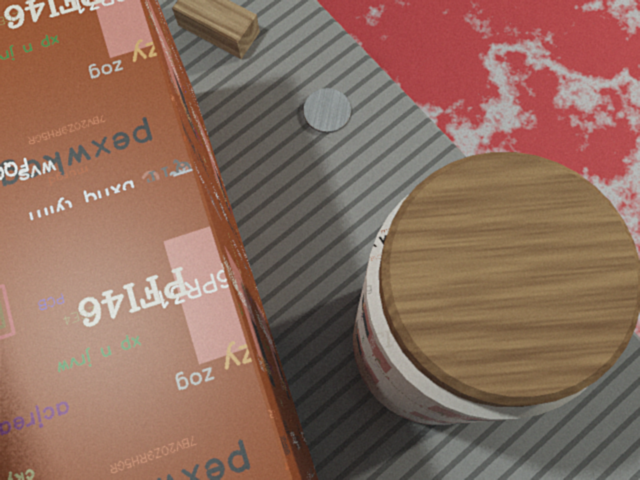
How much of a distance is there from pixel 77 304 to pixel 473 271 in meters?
0.095

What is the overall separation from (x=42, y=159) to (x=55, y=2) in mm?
43

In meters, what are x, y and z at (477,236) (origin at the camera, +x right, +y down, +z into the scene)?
(0.040, -0.001, 0.181)

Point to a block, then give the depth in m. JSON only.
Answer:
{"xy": [218, 23], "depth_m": 0.344}

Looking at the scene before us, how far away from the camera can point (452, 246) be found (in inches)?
7.12

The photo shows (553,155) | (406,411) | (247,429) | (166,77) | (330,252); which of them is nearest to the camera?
(247,429)

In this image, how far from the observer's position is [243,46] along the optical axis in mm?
352

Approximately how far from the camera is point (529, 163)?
18.6cm

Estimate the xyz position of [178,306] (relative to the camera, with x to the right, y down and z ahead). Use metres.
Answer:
(-0.032, 0.015, 0.165)

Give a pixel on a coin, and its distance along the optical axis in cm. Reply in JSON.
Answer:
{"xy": [327, 110], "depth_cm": 34.9}

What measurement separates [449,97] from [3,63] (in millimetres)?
894

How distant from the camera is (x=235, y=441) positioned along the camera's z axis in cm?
15.7

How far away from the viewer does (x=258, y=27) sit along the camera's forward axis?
0.357 meters

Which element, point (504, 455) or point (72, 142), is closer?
point (72, 142)

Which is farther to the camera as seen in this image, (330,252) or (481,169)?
(330,252)

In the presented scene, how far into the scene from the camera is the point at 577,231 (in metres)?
0.181

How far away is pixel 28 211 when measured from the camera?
0.171 metres

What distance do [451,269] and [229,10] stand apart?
0.715 feet

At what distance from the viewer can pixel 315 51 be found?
14.14 inches
